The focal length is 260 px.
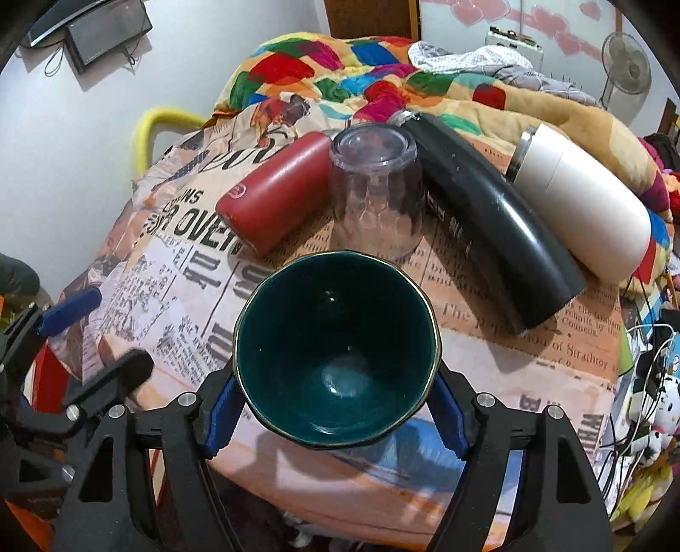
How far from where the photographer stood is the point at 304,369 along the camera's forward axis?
0.409ft

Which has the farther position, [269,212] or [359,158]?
[269,212]

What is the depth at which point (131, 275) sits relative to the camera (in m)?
0.260

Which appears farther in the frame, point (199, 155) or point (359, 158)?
point (199, 155)

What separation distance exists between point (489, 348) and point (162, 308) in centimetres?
28.7

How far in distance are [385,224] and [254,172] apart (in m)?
0.109

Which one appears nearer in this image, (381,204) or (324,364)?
(324,364)

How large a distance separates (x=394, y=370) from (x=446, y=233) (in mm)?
135

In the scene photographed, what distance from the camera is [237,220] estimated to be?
17.4 centimetres

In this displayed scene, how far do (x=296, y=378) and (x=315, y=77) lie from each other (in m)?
0.716

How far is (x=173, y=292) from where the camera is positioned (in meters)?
0.229

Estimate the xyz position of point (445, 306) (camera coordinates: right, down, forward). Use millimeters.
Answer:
(80, 18, 172)

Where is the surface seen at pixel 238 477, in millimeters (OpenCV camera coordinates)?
(-68, 143, 143)

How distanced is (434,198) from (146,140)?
4.345 ft

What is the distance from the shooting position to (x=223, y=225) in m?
0.257

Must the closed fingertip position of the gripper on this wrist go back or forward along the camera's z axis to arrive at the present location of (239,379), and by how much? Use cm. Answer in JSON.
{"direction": "back", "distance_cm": 4.7}

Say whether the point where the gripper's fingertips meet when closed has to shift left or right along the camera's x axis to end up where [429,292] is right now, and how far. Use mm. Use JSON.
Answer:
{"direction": "right", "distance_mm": 69}

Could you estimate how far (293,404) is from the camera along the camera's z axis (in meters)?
0.107

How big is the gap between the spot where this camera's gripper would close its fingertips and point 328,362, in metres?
0.006

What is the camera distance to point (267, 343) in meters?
0.106

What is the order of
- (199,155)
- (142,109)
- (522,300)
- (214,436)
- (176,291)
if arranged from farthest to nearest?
(142,109)
(199,155)
(176,291)
(522,300)
(214,436)

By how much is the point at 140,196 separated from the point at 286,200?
0.439 m

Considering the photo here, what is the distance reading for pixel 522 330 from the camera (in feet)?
0.402

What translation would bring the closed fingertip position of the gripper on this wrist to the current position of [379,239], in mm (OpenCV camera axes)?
(32, -65, 49)

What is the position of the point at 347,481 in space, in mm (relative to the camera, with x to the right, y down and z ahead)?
(10, 129, 132)

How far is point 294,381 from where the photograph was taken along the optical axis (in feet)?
0.384

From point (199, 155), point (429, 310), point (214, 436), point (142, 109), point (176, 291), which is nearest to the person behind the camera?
point (214, 436)
